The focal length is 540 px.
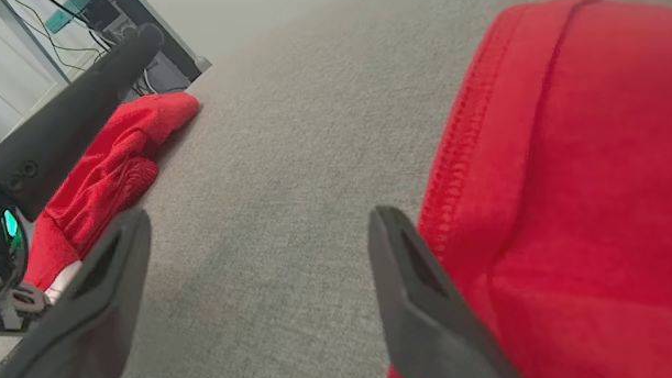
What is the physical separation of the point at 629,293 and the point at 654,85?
0.040 meters

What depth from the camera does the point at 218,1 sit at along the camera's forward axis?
0.981 meters

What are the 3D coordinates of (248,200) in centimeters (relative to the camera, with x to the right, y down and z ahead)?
(-4.7, 0.6, 28.4)

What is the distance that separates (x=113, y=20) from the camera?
1590 mm

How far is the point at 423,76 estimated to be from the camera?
0.864ft

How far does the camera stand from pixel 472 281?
11.6 centimetres

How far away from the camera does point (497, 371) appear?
2.91 inches

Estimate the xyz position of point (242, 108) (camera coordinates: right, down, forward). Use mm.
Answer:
(-69, -60, 394)

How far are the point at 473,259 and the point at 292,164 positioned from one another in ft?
0.575

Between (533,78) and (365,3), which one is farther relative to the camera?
(365,3)

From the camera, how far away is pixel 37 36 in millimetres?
1741

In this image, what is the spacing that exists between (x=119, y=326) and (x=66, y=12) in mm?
1698

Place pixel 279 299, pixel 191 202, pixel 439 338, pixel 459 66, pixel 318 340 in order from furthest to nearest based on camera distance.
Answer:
pixel 191 202, pixel 459 66, pixel 279 299, pixel 318 340, pixel 439 338

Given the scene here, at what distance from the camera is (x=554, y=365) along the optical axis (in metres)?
0.107

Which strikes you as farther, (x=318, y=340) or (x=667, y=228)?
(x=318, y=340)

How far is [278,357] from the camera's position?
19.4 cm

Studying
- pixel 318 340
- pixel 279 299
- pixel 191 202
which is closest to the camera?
pixel 318 340

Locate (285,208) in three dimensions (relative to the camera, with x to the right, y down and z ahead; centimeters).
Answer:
(-2.4, 0.9, 25.5)

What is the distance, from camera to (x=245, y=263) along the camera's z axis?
0.246 metres

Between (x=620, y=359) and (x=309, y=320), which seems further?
(x=309, y=320)

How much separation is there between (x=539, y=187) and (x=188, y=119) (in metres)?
0.385

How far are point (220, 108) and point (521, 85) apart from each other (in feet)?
1.094
